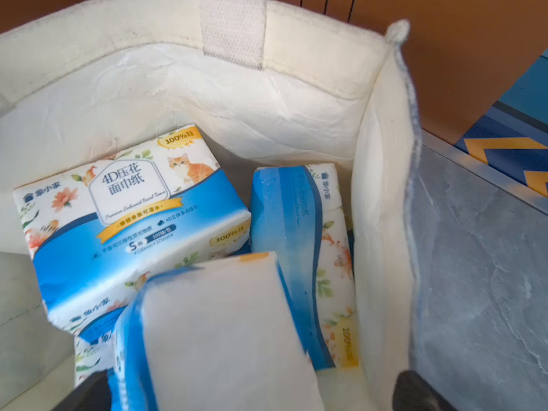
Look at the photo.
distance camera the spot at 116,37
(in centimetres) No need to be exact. Depth: 19 centimetres.
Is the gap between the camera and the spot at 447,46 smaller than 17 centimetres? no
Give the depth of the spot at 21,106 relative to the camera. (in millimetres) The camera is 183 millimetres from the spot at 21,106.
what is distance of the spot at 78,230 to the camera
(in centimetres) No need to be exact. Its depth is about 18 centimetres.
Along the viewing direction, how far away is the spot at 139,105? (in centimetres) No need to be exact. The depth is 22 centimetres.
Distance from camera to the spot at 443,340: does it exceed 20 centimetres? yes
